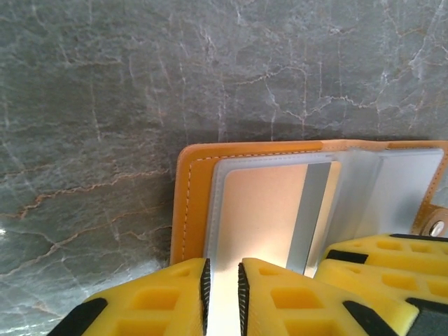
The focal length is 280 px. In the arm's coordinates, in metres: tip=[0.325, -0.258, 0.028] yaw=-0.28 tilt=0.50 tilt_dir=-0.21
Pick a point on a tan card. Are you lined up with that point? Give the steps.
Tan card: at (258, 210)
Where the gripper would land: (218, 262)
Offset right in the image ≈ 0.016 m
Offset up in the image ≈ 0.016 m
Image right, in the arm's axes = (cos(yaw), sin(yaw)) = (cos(-0.28), sin(-0.28)) = (0.961, -0.276)
Image up, in the arm's axes = (-sin(yaw), cos(yaw)) = (0.276, 0.961)
Move = offset right × image right + offset up × image up = 0.016 × (0.961, -0.276) + 0.016 × (0.276, 0.961) = (0.020, 0.011) m
New position = tip + move = (0.325, -0.258) + (0.020, 0.011) = (0.345, -0.247) m
Length of the move = √(0.020² + 0.011²) = 0.023 m
Lined up (within 0.02 m)? 0.023 ≥ 0.02, so no
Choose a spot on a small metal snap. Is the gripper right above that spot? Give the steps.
Small metal snap: at (438, 228)
Where the gripper would land: (218, 262)
Offset right in the image ≈ 0.121 m
Offset up in the image ≈ -0.020 m (measured parallel to the ground, though from here the point appears above the landing spot)
Image right, in the arm's axes = (cos(yaw), sin(yaw)) = (cos(-0.28), sin(-0.28)) = (0.961, -0.276)
Image up, in the arm's axes = (-sin(yaw), cos(yaw)) = (0.276, 0.961)
Move = offset right × image right + offset up × image up = 0.121 × (0.961, -0.276) + (-0.020) × (0.276, 0.961) = (0.111, -0.053) m
New position = tip + move = (0.325, -0.258) + (0.111, -0.053) = (0.436, -0.311) m
Length of the move = √(0.111² + (-0.053)²) = 0.123 m
Lined up (within 0.02 m)? 0.123 ≥ 0.02, so no
